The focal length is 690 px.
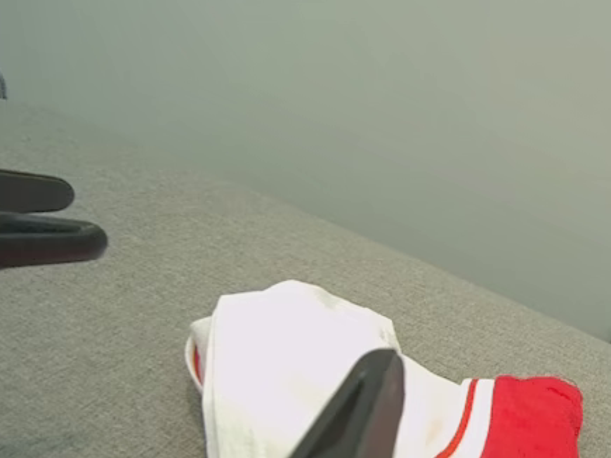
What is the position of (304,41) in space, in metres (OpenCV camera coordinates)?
(0.003, -0.185, 0.739)

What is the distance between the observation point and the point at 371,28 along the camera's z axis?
0.69m

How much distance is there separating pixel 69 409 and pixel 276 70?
0.53m

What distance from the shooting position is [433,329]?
1.220 ft

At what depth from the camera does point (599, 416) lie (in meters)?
0.31

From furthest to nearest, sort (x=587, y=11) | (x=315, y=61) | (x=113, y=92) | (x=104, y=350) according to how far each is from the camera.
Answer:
(x=113, y=92)
(x=315, y=61)
(x=587, y=11)
(x=104, y=350)

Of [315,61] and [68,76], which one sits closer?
[315,61]

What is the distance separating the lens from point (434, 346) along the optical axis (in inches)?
13.98

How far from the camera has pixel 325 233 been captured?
0.46 metres

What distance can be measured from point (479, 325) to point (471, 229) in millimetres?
321

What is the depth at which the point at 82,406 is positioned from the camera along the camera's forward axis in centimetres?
29.9

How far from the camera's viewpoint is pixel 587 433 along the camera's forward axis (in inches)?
11.79

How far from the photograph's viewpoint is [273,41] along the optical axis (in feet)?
2.50

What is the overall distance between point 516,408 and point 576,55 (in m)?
0.40

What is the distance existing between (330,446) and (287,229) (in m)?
0.38

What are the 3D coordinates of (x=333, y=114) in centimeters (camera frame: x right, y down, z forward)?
(3.1, -11.6, 74.4)

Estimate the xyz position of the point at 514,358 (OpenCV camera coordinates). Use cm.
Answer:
(10.9, 6.8, 35.4)

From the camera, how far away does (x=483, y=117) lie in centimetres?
64.9

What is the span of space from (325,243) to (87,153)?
183 millimetres

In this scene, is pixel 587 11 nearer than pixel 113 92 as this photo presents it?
Yes

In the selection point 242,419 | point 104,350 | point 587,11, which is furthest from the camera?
point 587,11

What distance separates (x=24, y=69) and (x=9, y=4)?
0.242 feet

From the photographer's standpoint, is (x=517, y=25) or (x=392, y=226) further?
(x=392, y=226)
